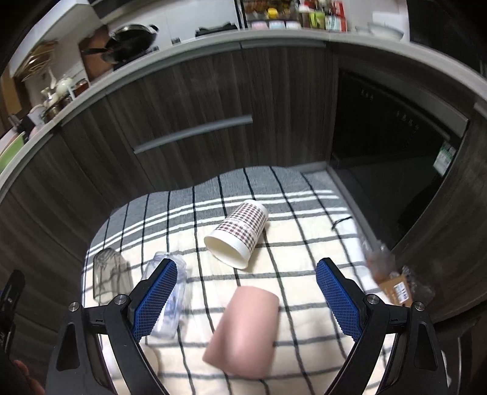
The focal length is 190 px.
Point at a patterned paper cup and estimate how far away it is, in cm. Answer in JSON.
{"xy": [237, 234], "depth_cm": 25.1}
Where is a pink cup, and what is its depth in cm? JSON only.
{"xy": [243, 331], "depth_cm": 16.7}
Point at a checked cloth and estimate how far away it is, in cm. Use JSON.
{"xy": [304, 243], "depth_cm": 29.5}
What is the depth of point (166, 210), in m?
0.388
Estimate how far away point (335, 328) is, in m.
0.200
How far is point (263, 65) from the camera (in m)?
0.587
